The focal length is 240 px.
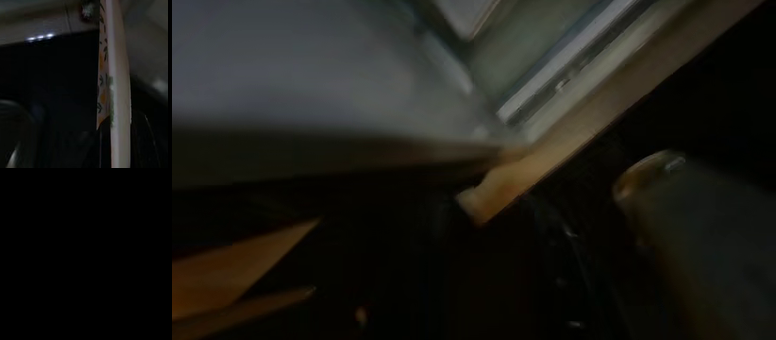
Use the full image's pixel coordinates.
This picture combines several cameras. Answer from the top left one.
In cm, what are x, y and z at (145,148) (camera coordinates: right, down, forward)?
(1.9, 2.0, 7.3)

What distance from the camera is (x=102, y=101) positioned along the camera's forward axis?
12.6 centimetres

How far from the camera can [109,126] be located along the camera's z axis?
0.254 feet

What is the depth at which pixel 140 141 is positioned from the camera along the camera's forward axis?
0.247 ft

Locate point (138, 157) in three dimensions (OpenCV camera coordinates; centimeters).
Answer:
(1.7, 2.2, 7.1)

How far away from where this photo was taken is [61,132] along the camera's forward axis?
26.00 inches

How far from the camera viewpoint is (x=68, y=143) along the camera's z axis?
0.659m

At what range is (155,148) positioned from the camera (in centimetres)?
7.4

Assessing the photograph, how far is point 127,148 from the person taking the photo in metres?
0.073

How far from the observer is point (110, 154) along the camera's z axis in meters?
0.073

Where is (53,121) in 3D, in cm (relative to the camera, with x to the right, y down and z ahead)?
(-8.1, 10.4, 66.3)

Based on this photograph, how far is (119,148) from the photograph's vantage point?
2.81 inches
